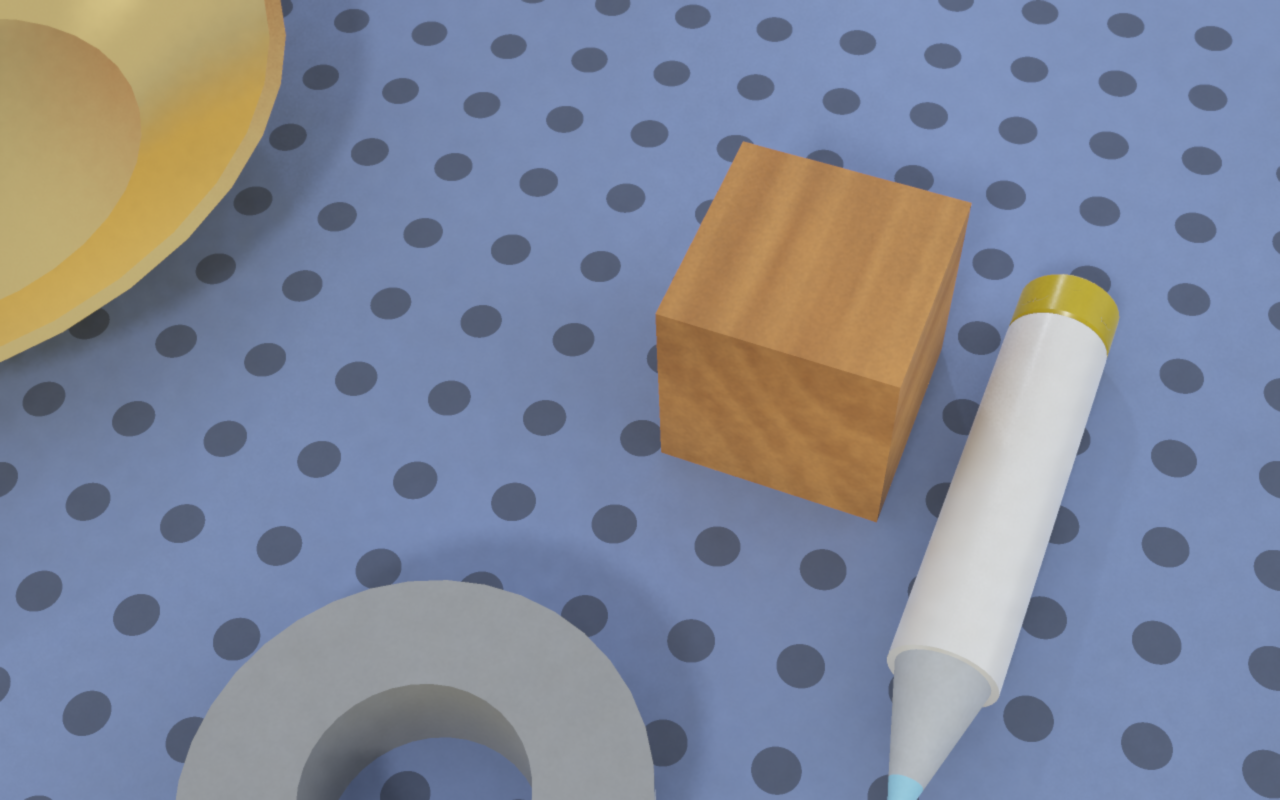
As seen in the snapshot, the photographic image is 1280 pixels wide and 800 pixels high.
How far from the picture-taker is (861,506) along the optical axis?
0.829ft

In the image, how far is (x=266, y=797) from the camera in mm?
212

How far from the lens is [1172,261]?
0.932 feet

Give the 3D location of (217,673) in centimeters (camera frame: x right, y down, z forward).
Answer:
(-6.6, 4.3, 24.3)

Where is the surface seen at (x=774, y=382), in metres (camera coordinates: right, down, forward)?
(0.020, -0.003, 0.235)

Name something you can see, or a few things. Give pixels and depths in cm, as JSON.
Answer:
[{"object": "block", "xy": [807, 327], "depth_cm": 23.1}]

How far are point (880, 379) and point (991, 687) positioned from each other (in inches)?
1.87

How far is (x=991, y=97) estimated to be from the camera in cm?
30.9

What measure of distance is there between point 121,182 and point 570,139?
86 mm

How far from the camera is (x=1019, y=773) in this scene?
230mm

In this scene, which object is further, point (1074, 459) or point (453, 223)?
point (453, 223)

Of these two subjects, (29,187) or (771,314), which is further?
(29,187)

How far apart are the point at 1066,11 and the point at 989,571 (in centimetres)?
14.5

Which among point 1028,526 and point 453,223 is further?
point 453,223

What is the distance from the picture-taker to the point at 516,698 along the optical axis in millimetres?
219

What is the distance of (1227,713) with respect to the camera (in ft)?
0.77

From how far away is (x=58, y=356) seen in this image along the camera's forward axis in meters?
0.28

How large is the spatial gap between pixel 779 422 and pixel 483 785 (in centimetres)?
7.1
